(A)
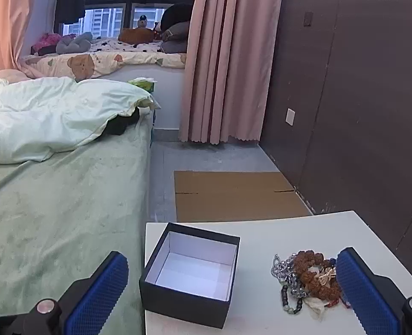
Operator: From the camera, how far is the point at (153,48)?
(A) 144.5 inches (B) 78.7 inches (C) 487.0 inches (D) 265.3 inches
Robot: B
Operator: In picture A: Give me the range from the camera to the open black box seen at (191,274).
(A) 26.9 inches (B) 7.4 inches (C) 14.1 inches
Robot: C
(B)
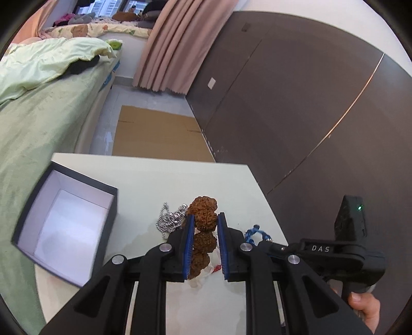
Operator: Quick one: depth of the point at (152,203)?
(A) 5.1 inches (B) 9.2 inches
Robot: B
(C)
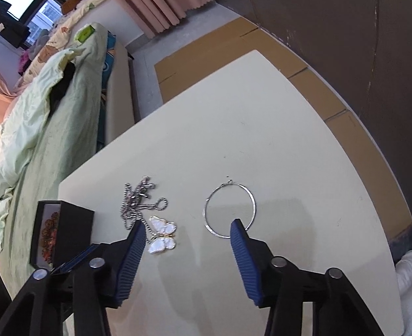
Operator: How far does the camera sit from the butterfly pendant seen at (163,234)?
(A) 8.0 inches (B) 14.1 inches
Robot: A
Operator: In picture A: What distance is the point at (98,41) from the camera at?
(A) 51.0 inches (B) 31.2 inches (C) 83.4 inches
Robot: C
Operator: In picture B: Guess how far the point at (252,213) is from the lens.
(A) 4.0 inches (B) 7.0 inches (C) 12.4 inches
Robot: C
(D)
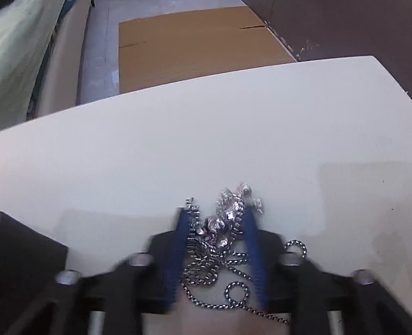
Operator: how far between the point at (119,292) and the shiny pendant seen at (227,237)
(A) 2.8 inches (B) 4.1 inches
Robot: A
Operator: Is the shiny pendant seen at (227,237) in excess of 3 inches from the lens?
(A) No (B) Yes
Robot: B
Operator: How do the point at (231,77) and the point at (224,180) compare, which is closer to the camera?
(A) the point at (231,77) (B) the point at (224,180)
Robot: B
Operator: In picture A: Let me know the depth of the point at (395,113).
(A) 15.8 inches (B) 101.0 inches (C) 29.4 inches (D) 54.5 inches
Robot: C
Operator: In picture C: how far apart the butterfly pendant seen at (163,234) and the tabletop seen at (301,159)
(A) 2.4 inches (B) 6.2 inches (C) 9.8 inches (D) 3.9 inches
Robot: B
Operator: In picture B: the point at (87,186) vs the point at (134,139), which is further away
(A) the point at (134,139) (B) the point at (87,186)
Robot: A
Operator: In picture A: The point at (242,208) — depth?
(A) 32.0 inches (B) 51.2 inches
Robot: B
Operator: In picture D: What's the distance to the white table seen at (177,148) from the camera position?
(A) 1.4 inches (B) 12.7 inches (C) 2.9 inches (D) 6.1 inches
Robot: D
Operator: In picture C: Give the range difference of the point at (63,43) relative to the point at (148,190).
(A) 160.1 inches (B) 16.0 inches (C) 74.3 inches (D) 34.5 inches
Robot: D
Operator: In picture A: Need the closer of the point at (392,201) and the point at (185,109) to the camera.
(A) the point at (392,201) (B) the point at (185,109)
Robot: A
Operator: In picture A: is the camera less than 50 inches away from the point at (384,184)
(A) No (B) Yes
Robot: B
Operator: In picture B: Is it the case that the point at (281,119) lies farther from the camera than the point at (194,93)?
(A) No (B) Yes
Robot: A
